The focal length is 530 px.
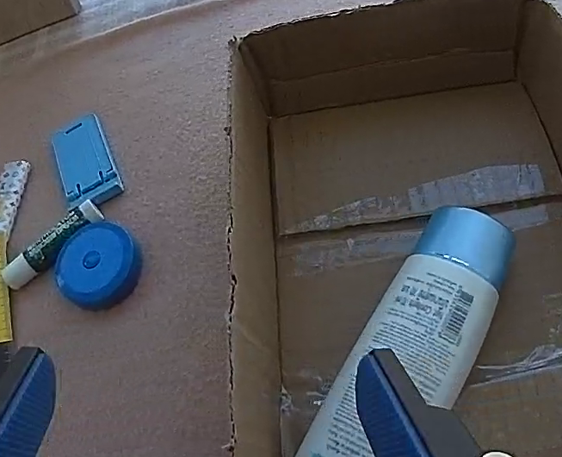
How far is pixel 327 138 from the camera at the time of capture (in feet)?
0.94

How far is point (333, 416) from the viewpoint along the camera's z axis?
19.2cm

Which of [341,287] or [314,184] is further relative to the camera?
[314,184]

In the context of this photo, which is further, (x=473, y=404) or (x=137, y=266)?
(x=137, y=266)

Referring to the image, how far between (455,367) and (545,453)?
6.1 cm

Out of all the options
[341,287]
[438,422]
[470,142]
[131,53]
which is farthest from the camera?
[131,53]

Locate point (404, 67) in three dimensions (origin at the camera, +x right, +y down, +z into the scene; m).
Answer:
(0.069, -0.086, 0.277)

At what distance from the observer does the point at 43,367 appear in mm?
103

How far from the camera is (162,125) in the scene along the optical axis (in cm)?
32.7

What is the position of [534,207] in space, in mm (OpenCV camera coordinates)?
(127, -10, 244)

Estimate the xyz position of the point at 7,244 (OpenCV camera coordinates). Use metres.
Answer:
(-0.174, 0.011, 0.308)

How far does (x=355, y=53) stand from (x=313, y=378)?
0.539 feet

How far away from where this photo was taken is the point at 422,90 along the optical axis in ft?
0.94

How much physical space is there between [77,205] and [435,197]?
0.20m

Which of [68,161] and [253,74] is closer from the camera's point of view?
[253,74]

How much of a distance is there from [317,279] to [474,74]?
147mm

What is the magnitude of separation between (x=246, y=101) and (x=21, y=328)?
17.9 cm

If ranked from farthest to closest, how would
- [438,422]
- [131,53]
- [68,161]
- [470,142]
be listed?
1. [131,53]
2. [68,161]
3. [470,142]
4. [438,422]

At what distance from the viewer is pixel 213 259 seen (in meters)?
0.27

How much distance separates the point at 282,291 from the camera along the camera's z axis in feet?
0.83

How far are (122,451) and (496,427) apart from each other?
0.17 meters

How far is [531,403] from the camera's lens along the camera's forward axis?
202 millimetres

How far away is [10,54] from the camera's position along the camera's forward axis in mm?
419
